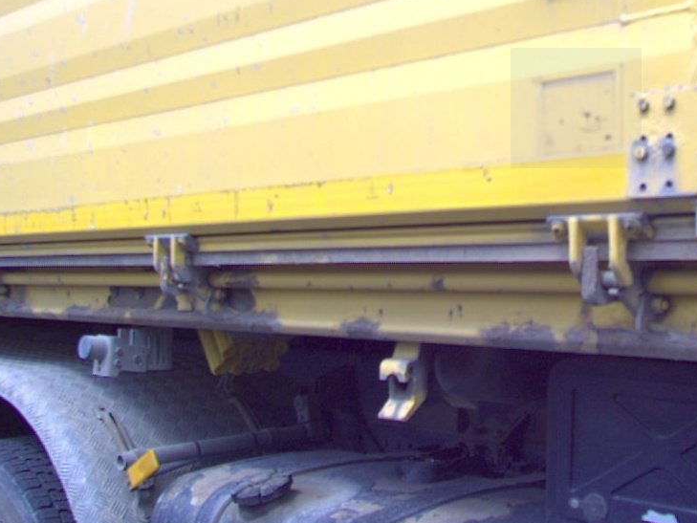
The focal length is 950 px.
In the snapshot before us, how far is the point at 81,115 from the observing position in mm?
1966

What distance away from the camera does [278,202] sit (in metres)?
1.93

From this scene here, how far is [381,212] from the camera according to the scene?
4.90 ft

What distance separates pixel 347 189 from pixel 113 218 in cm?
63

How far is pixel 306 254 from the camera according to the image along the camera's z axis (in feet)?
5.19

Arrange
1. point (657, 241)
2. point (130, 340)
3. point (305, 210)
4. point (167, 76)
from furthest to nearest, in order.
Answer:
point (130, 340) → point (305, 210) → point (167, 76) → point (657, 241)

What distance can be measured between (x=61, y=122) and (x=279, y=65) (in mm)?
421

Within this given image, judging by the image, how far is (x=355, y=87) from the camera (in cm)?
156

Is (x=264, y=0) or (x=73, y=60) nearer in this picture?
(x=264, y=0)

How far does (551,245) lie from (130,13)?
804mm

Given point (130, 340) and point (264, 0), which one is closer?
point (264, 0)

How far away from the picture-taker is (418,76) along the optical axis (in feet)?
5.87

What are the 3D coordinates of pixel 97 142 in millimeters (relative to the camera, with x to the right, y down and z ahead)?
(-456, -211, 1805)

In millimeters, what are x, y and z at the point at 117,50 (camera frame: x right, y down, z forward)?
(-400, -359, 1723)

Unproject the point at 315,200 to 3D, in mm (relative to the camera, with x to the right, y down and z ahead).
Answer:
(-64, -117, 1898)

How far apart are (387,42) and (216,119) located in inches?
15.4

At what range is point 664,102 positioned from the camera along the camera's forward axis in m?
1.14

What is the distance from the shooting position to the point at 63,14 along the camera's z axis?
6.57 feet

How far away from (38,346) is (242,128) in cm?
124

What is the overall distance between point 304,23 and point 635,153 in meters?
0.71

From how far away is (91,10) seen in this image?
1.78 metres

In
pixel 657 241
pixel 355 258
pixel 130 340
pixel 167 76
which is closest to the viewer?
pixel 657 241
